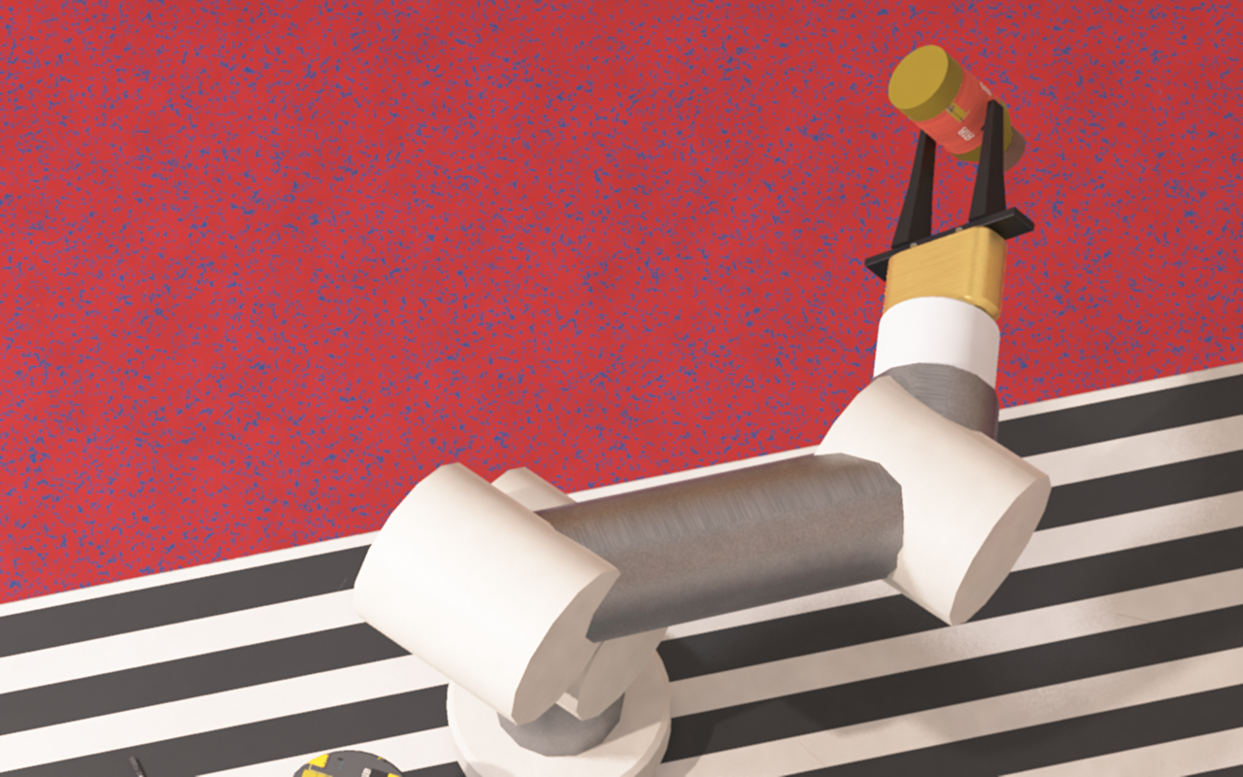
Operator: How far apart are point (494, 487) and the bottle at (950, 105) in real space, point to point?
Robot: Estimated: 1.4 ft.
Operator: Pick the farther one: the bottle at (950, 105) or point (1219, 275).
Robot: point (1219, 275)
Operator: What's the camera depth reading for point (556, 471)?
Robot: Maybe 13.2 ft.
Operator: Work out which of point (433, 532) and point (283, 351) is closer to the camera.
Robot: Point (433, 532), by the look of it.
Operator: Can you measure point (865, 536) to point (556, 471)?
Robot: The distance is about 4.1 ft.
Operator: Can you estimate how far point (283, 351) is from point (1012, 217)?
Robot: roughly 4.2 ft
